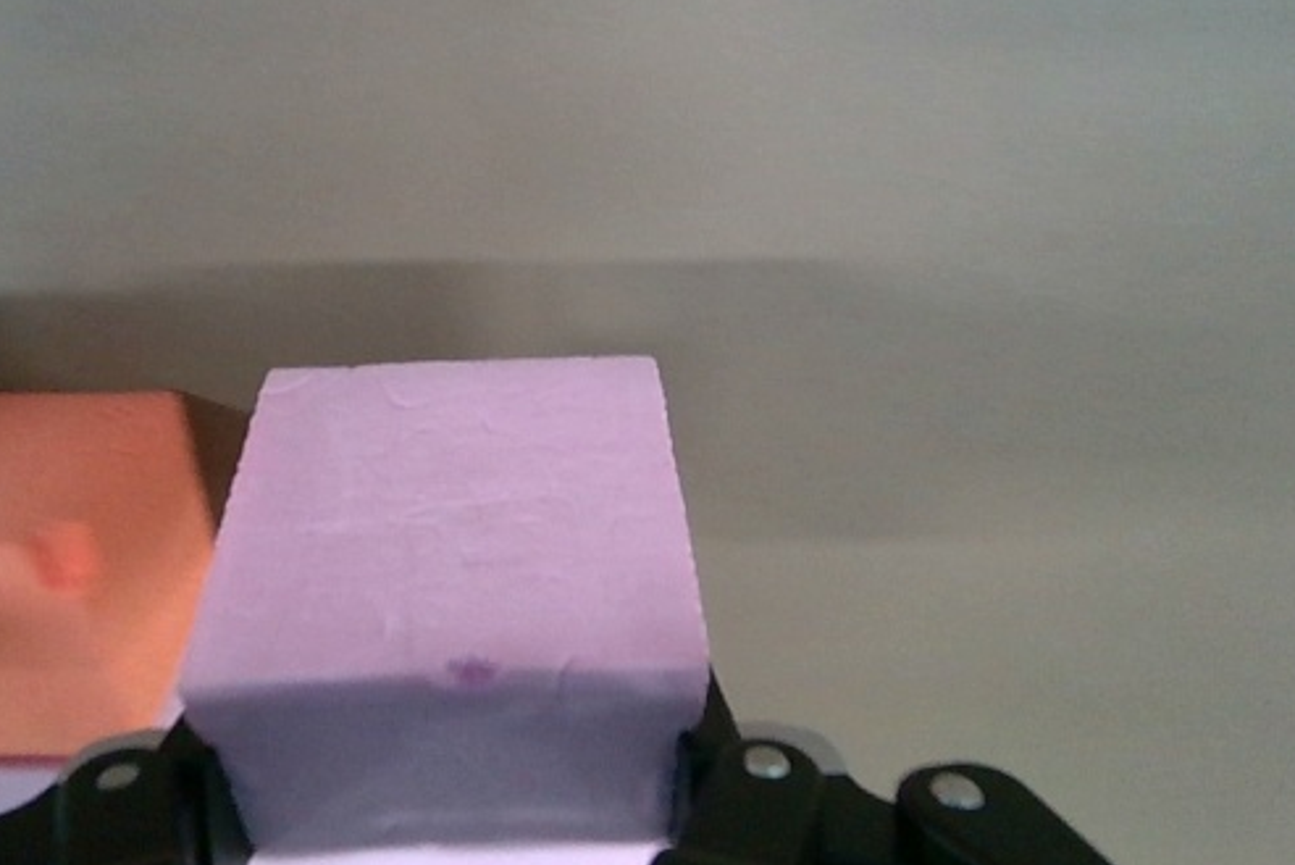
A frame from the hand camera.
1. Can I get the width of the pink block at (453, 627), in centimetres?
6.0 centimetres
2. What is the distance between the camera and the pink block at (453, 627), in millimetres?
120 millimetres
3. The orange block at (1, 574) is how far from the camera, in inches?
7.8 inches
